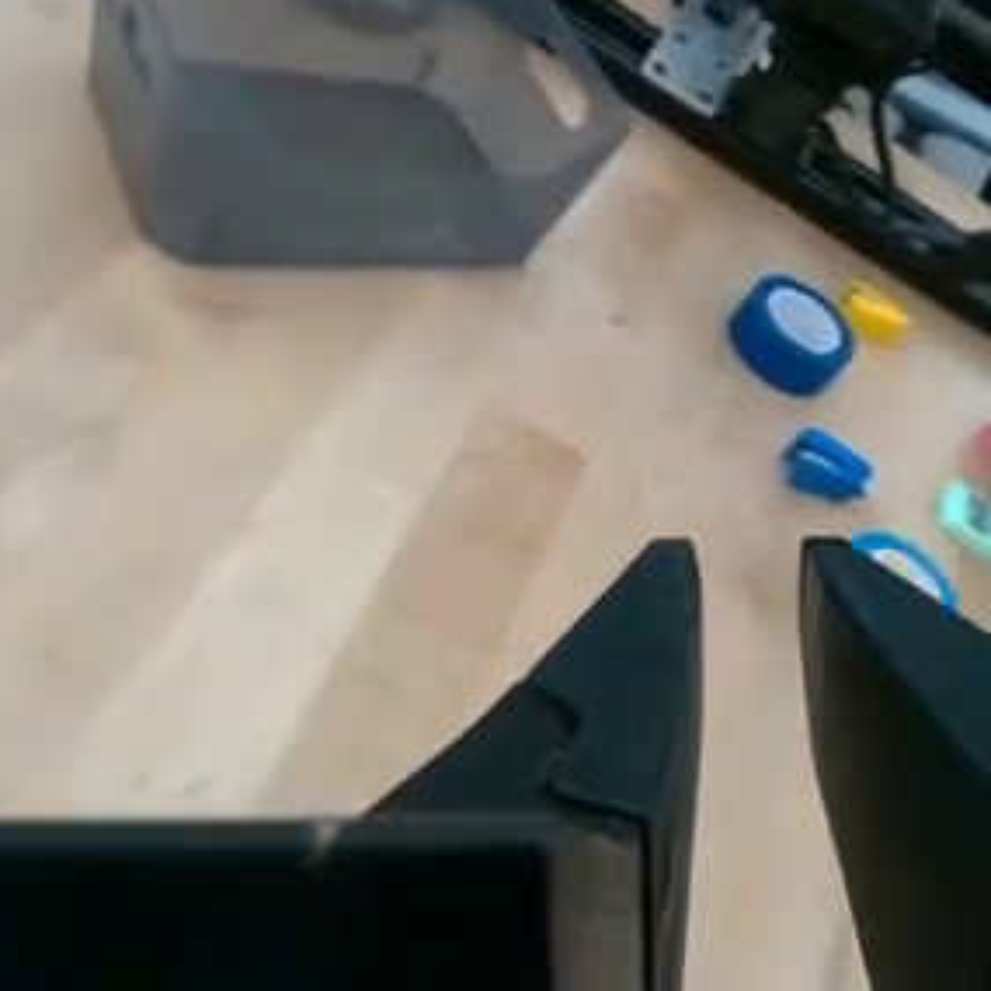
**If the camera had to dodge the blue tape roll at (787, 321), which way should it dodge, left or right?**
left

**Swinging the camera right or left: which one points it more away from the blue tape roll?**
left

